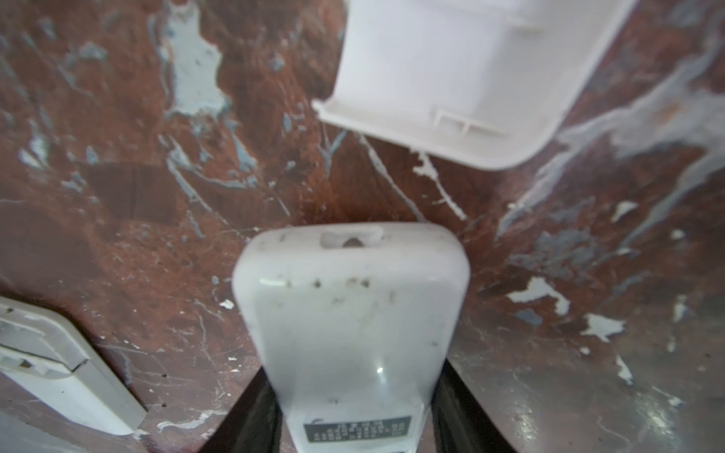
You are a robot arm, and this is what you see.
Compute the depth of pixel (446, 218) in camera coordinates. Around 2.5 inches.
For this image, determine the depth of pixel (69, 146). About 2.9 inches from the camera.
Between pixel (215, 117) and pixel (209, 342), how much farther out is the latter? It's 2.4 inches deeper.
Depth of pixel (141, 403) from the viewer? About 7.6 inches.
In this picture, how far from the camera is pixel (620, 299)? It's roughly 2.7 inches from the lens.
If you stretched a string from pixel (69, 146) straight to pixel (141, 403), how long would it be? roughly 8.1 inches
